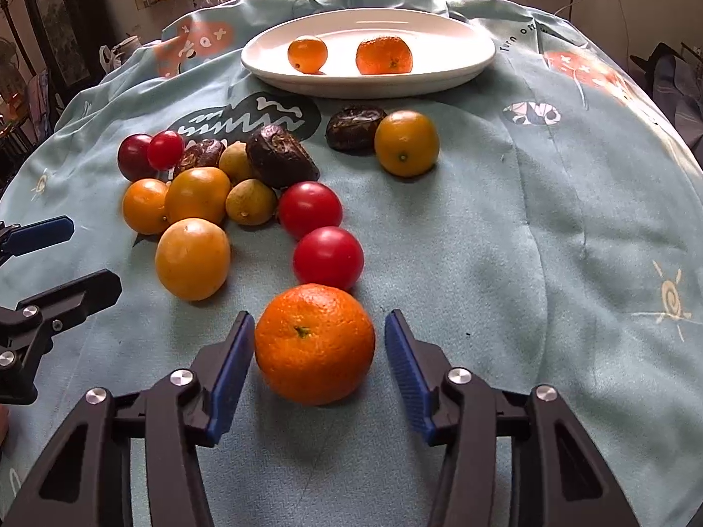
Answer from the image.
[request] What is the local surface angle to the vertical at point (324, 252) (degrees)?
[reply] 74
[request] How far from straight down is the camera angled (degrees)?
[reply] 31
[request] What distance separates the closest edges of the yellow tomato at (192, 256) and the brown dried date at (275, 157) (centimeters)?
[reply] 3.5
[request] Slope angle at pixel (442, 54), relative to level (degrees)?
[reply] 4
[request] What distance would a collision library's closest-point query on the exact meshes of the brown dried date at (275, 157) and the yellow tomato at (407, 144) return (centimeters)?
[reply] 3.3
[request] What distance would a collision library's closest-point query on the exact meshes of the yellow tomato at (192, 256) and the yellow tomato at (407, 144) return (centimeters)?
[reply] 8.8
